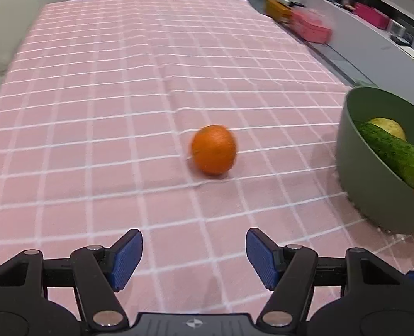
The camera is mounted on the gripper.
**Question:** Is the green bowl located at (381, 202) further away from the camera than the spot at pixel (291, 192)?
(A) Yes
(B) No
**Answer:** (B)

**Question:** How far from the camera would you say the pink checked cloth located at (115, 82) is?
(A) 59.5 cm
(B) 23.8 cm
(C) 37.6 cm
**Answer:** (C)

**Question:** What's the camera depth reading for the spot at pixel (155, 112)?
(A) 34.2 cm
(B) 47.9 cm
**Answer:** (A)

